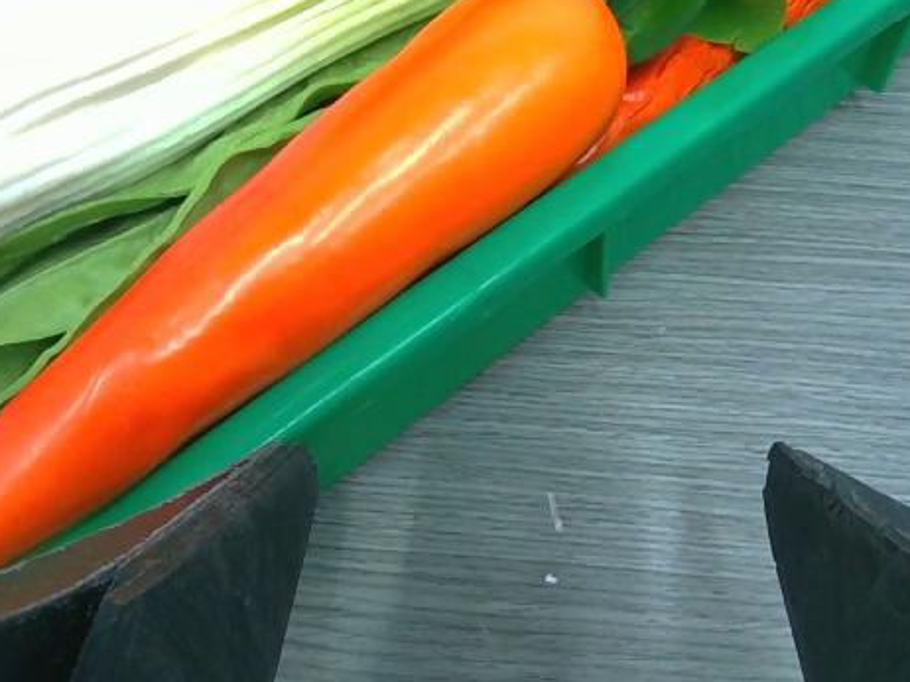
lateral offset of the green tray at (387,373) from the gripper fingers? Left by 3.0cm
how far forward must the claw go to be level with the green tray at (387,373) ~1.7cm
